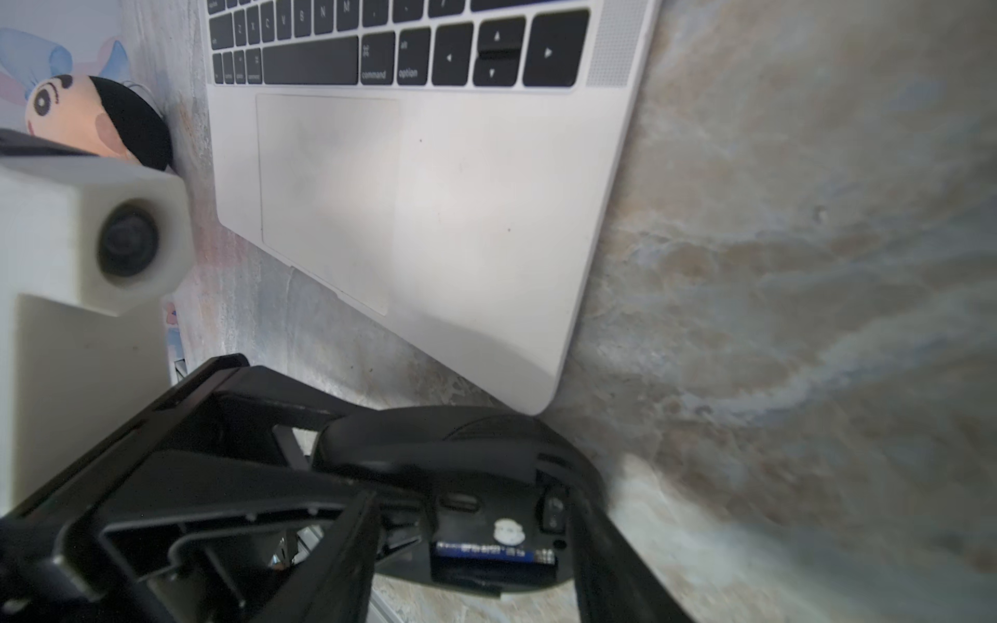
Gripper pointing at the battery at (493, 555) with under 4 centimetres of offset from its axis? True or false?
true

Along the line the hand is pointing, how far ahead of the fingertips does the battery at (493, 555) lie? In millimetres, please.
Looks like 6 millimetres.

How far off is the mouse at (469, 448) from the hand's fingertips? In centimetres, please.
About 1.6 centimetres from the mouse at (469, 448).

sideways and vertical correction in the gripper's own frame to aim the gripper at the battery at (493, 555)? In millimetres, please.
Go 5 millimetres right and 30 millimetres down.

